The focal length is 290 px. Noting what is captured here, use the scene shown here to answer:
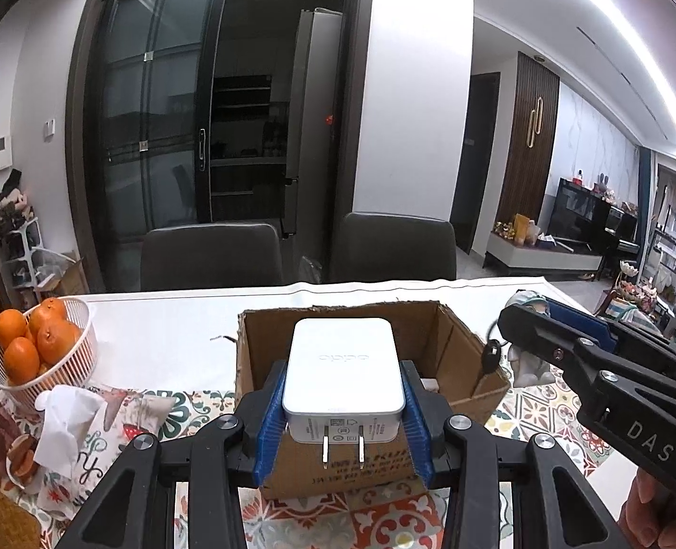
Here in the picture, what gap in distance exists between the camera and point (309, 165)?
1.526 m

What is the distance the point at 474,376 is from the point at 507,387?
0.182 ft

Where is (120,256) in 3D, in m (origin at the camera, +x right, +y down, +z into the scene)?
(-1.282, -0.127, 1.374)

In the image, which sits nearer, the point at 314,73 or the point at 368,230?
the point at 368,230

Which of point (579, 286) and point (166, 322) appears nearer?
point (166, 322)

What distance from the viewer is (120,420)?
227mm

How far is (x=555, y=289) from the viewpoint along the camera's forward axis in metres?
0.746

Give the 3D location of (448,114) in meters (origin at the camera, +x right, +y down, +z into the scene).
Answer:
(0.574, -0.858, 1.303)

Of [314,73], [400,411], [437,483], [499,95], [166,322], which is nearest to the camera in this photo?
[437,483]

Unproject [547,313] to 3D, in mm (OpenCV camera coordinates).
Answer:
(114, 19, 127)

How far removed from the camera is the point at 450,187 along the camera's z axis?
59.41 inches

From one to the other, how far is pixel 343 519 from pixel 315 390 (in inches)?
9.58

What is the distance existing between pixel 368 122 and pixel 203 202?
91.0 centimetres

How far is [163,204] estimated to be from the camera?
4.330 ft

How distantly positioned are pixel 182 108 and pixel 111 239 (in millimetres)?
838

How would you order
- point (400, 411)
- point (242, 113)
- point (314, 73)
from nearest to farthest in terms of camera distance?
point (400, 411) → point (314, 73) → point (242, 113)

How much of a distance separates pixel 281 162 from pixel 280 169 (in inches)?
3.04

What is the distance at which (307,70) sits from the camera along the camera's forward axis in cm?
127.8

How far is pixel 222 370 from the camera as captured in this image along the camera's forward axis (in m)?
0.399

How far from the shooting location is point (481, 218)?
9.189 feet

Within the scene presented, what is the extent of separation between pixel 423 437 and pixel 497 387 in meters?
0.207

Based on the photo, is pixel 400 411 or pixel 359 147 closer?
pixel 400 411

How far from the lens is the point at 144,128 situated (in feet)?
3.623
